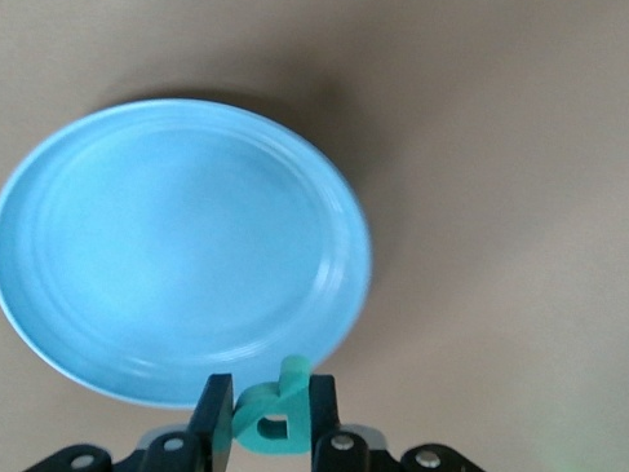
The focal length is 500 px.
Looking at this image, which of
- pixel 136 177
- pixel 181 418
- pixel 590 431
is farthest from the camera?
pixel 590 431

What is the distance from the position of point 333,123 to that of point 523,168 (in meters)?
0.12

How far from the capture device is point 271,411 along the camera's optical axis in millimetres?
144

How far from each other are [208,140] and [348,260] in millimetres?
102

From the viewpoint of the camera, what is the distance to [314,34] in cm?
23.5

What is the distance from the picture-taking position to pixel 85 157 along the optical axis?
24.1 centimetres

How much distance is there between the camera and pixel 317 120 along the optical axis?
25.7 cm

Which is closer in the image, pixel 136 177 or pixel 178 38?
pixel 178 38

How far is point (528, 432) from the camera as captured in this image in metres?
0.42

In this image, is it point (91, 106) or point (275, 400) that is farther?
point (91, 106)

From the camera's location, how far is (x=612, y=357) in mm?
385

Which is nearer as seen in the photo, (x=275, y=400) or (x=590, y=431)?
(x=275, y=400)

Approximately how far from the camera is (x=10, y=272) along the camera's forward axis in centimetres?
25.4

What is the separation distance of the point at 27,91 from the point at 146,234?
0.299 ft

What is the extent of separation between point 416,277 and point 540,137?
0.11m

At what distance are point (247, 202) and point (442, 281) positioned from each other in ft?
0.45

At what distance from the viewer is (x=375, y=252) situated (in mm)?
304

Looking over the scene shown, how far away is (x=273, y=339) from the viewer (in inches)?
12.43

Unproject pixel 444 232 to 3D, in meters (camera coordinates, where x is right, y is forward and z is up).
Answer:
(0.079, 0.305, 0.003)

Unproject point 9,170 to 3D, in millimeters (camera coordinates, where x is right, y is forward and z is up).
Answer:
(-154, 246, 33)

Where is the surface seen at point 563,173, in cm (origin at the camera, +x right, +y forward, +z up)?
(14.7, 29.6, 3.7)

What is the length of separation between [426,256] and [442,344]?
77 millimetres

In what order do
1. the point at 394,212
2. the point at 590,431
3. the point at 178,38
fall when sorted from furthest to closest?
the point at 590,431
the point at 394,212
the point at 178,38
